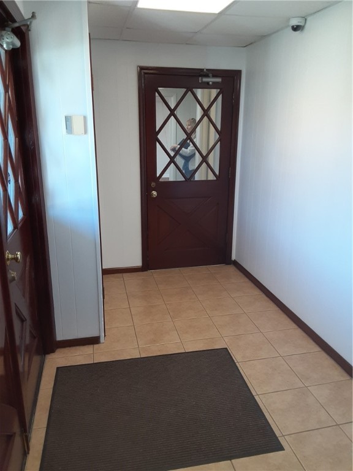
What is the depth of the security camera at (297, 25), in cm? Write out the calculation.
Opposite edges: (289, 24), (305, 24)
True size ≈ 11.9 cm
Size in pixels = 305 - 289 = 16 px
Focal length ≈ 370 px
Depth = focal length * true size / size in pixels = 370 * 11.9 / 16 = 275.2 cm
